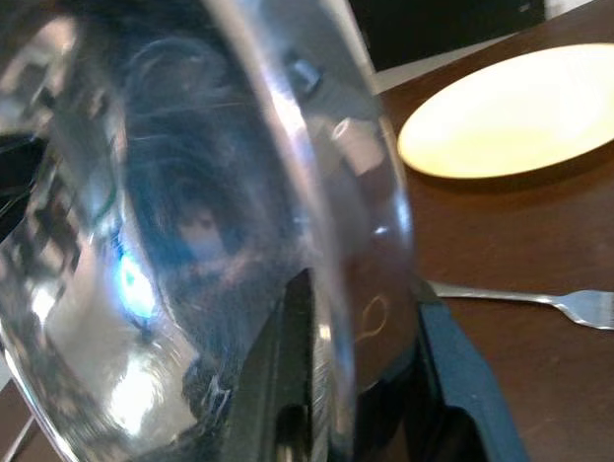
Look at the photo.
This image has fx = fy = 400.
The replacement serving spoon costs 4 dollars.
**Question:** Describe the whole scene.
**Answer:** A dark gripper holds the rim of a shiny, reflective bowl-like object that fills the left side of the view. Behind it, a pale oval dish and a metal utensil rest on a dark brown wooden table.

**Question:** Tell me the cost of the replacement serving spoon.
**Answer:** 4 dollars

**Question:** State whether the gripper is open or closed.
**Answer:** The gripper looks closed on the rim of a shiny object.

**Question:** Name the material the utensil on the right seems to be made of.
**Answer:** Shiny metal

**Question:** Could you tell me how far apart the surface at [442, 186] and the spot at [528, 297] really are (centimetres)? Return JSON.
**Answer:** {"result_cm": 12.8}

